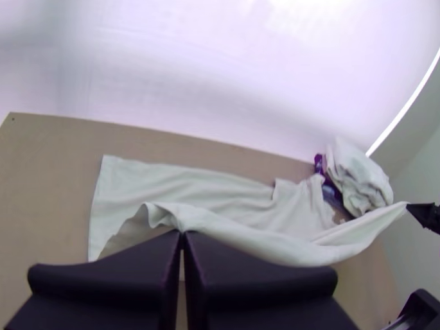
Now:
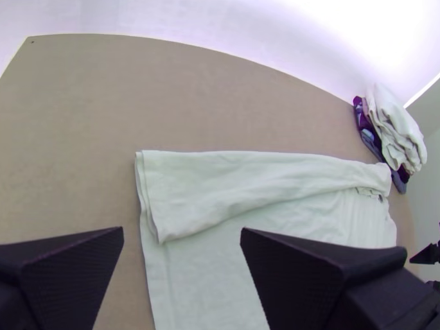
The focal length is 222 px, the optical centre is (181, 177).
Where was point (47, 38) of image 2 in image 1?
[26, 118]
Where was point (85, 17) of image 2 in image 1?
[59, 100]
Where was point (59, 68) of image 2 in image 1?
[35, 152]
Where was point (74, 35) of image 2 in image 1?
[49, 118]
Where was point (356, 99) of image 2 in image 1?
[317, 156]
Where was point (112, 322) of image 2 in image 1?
out of view
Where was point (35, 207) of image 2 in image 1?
[15, 273]
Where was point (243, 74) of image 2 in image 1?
[197, 154]
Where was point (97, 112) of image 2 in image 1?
[65, 198]
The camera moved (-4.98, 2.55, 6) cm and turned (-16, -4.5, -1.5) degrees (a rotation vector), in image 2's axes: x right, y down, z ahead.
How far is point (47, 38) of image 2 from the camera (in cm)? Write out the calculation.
Match in image 1: (26, 118)
Lens distortion: too large to triangulate
Depth by eye ≈ 32.1 cm
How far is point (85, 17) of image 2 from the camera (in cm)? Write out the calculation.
Match in image 1: (59, 100)
Lens distortion: too large to triangulate
Depth by eye ≈ 34.9 cm
